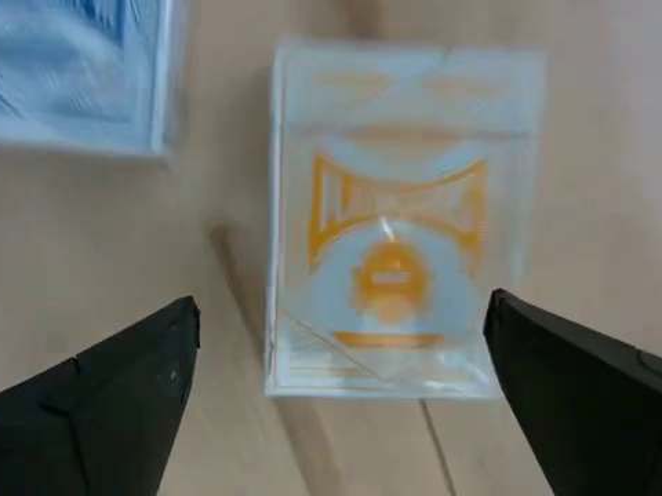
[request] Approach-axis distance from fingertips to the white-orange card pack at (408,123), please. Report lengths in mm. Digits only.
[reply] 18
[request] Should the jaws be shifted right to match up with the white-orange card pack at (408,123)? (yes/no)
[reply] Yes.
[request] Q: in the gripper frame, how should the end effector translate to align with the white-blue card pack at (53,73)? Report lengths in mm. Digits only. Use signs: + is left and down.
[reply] [74, -56]
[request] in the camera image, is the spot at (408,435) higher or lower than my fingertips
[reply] Lower.
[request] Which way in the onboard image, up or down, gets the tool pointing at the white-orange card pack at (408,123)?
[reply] up
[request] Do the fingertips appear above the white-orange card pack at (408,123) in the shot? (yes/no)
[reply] No.
